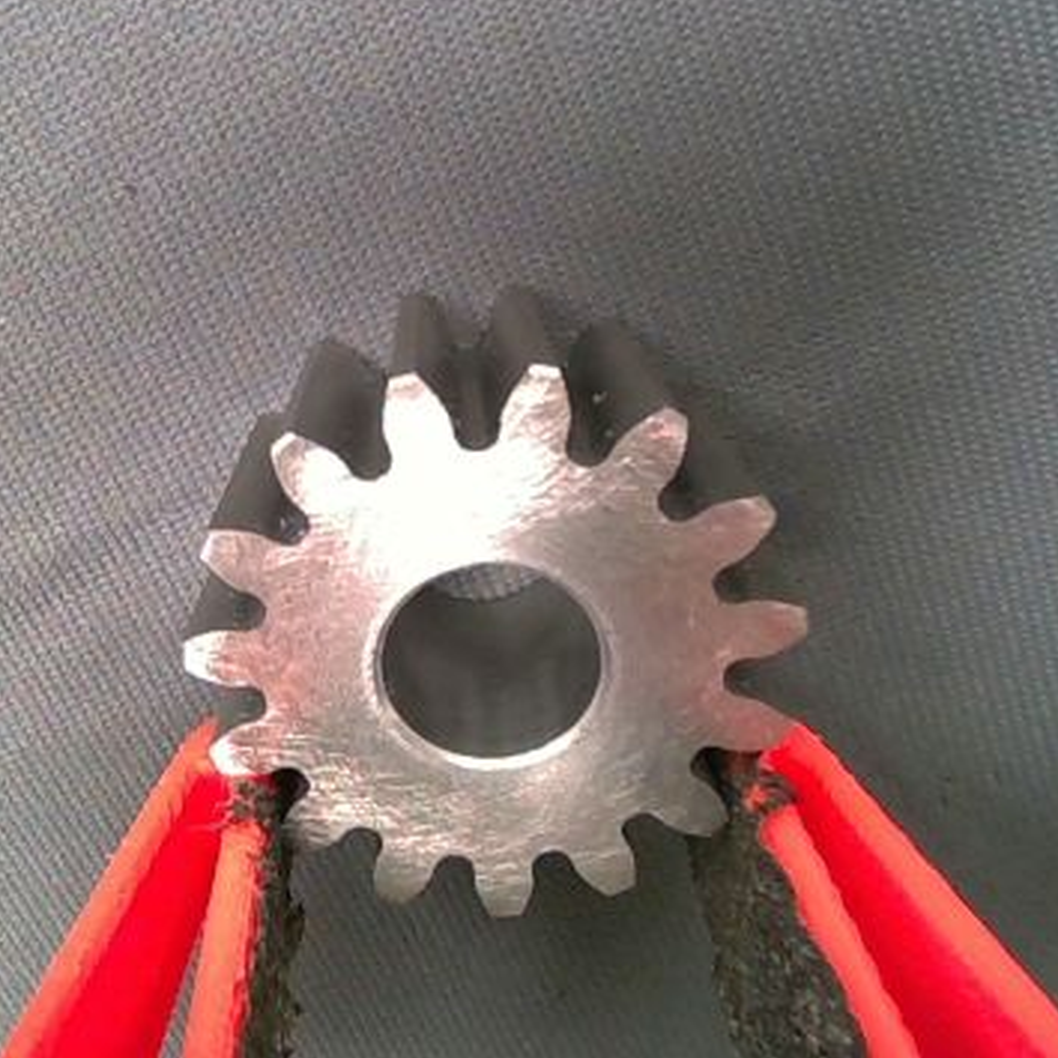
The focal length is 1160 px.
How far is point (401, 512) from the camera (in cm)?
7.2
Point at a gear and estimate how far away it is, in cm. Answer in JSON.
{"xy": [533, 467], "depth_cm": 7.1}
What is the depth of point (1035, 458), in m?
0.097
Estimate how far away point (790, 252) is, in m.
0.092
